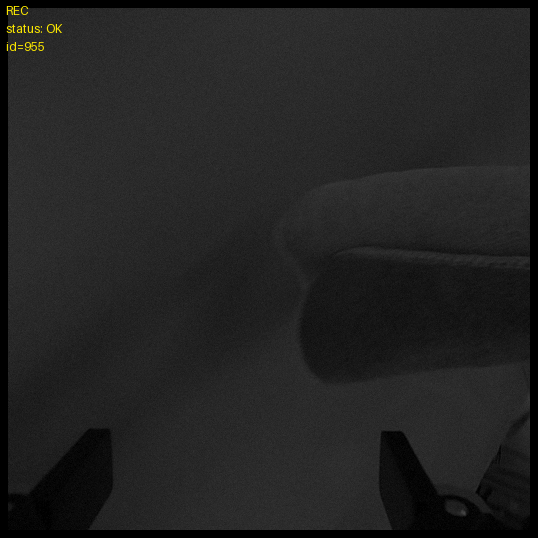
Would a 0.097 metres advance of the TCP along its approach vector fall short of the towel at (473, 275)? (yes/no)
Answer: yes
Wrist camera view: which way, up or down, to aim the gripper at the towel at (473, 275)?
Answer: up
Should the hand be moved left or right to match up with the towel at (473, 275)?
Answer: right
